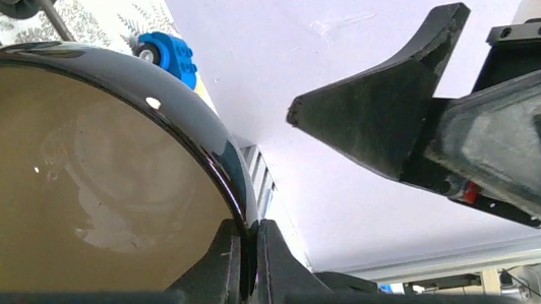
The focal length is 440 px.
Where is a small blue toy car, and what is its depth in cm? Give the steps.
Position in the image: (163, 49)
Edges: (140, 36), (196, 70)
Size in pixels = sqrt((196 - 140)**2 + (70 - 36)**2) = 66 px
True size ~ 6.0 cm
Distance from the camera = focal length * true size / size in pixels = 440 * 6.0 / 66 = 40.0 cm
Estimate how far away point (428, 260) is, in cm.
76.0
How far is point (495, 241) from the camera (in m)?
0.731
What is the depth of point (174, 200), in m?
0.177
